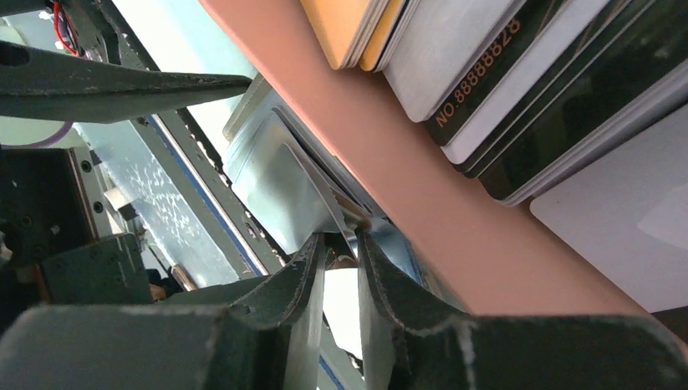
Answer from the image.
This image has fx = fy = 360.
### What is the distance between the camera and pixel [479, 256]? Give it in mm.
About 79 millimeters.

### Given pixel [51, 342] and pixel [370, 81], return the one farther from the camera.
Pixel [370, 81] sits farther back.

### Is pixel [466, 76] or pixel [275, 167] the nearer one?
Pixel [466, 76] is closer to the camera.

### Pixel [107, 17] or pixel [462, 239], which one's closer?
Pixel [462, 239], it seems.

### What's the as-the-crow-flies distance from pixel [370, 81] to pixel [107, 17]? Give it in mm.
I'd say 265 millimeters.

